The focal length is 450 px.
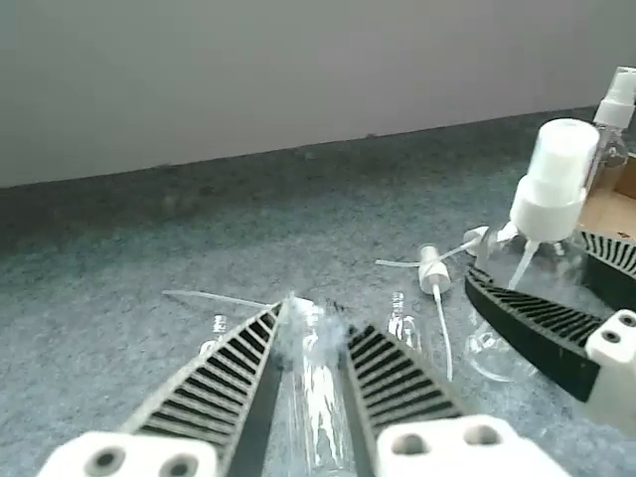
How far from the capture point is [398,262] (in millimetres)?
375

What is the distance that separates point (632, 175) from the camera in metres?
0.42

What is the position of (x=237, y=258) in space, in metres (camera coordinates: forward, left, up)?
(0.387, 0.070, -0.018)

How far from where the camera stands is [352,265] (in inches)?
14.72

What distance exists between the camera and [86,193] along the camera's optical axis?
473mm

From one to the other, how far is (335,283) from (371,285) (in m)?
0.03

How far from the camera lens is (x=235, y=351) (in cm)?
10.9

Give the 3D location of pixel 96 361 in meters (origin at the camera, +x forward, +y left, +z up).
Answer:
(0.312, 0.153, -0.085)

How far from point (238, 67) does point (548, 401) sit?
1.322ft

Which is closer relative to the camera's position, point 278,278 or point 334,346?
point 334,346

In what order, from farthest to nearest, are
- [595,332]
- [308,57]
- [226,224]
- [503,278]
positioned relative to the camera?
[308,57] > [226,224] > [503,278] > [595,332]

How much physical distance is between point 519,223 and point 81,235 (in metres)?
0.39

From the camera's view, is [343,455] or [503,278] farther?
[343,455]

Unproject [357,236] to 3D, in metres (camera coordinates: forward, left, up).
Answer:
(0.404, -0.035, 0.002)

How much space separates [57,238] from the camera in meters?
0.42

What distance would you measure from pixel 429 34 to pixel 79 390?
1.526 feet

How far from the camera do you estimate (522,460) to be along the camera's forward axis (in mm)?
70

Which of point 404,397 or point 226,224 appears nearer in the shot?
point 404,397

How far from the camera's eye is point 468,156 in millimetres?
498

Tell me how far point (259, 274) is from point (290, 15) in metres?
0.26

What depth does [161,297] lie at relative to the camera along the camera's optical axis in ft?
1.16

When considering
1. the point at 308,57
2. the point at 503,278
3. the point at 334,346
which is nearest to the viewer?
the point at 334,346

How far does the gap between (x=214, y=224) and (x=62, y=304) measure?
14.1cm
